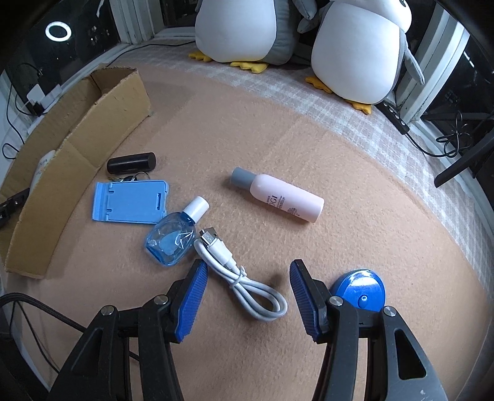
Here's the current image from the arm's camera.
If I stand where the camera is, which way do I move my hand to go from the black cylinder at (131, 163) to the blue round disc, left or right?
right
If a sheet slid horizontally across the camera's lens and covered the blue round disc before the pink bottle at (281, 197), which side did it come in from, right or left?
right
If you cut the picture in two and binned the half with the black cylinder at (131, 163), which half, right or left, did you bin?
left
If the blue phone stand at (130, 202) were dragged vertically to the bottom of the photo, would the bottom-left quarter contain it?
yes
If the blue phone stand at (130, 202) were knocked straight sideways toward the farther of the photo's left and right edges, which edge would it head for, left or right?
right
